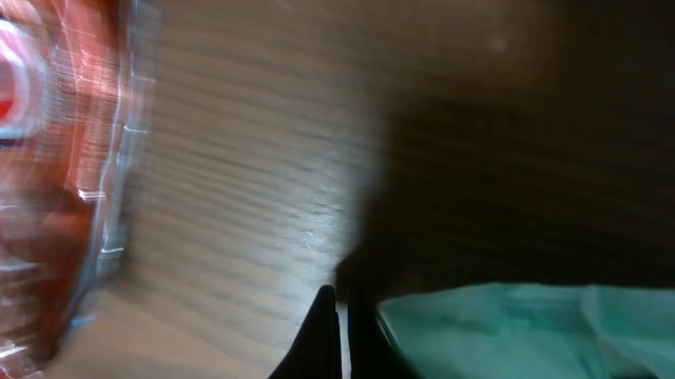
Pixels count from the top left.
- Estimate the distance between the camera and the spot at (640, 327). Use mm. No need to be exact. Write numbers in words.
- seventy-eight millimetres
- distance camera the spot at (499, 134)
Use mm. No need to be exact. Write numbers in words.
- seventy-seven millimetres
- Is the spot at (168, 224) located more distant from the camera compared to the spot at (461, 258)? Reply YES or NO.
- YES
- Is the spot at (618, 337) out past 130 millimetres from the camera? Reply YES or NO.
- NO
